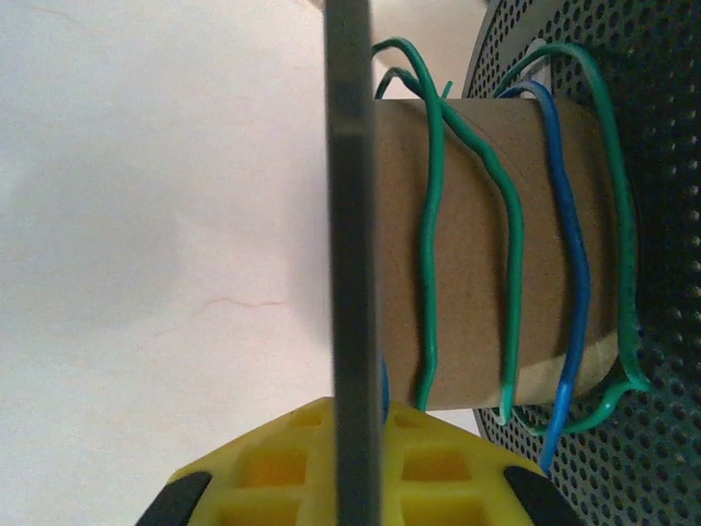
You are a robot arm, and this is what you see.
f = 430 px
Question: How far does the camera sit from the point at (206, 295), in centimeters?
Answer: 34.5

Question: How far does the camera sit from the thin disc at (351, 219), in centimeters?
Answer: 4.0

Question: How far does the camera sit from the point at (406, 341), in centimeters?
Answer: 9.7

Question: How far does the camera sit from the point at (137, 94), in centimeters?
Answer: 30.6

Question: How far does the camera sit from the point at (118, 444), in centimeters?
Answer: 30.4

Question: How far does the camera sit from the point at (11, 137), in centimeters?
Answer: 26.0

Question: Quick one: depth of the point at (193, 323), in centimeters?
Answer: 33.9

